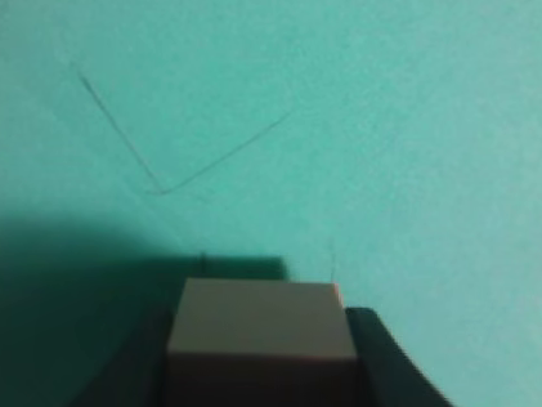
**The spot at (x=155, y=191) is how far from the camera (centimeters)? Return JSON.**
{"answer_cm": 13.6}

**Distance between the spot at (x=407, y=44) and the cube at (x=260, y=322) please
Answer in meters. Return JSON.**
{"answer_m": 0.066}

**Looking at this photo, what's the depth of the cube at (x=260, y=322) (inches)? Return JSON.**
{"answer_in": 4.3}

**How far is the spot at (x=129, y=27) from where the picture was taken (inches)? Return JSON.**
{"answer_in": 5.0}

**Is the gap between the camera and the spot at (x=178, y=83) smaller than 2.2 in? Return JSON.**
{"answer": false}

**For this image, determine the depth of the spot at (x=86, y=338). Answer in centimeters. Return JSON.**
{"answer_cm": 14.3}

